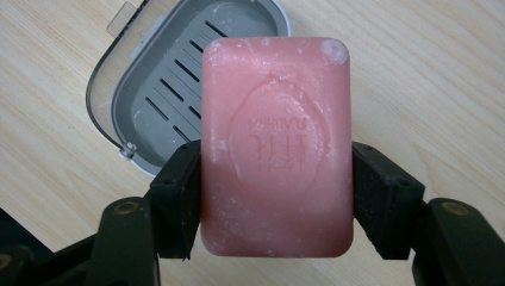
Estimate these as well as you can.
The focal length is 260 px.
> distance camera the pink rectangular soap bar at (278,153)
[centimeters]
8
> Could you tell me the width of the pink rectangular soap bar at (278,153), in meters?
0.05
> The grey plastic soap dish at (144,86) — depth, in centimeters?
18
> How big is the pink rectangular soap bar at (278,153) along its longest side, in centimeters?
7
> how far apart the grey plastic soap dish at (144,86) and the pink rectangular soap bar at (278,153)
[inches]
5
